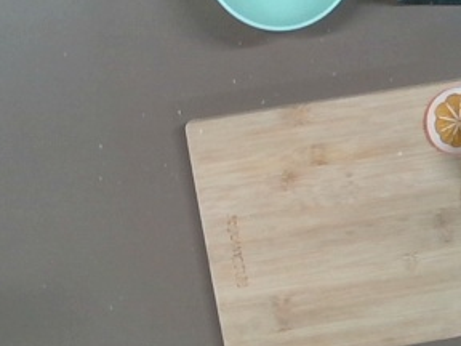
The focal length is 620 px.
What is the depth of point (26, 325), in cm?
57.6
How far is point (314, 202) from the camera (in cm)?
54.7
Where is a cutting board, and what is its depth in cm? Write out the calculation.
Pixel: (375, 218)
Endpoints: (372, 94), (411, 343)
Apparent size = √((411 - 372)² + (343 - 94)²) = 252 px
Physical size ≈ 23.8 cm
Depth = focal length × physical size / apparent size = 620 × 23.8 / 252 = 58.6 cm
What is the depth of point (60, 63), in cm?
53.1
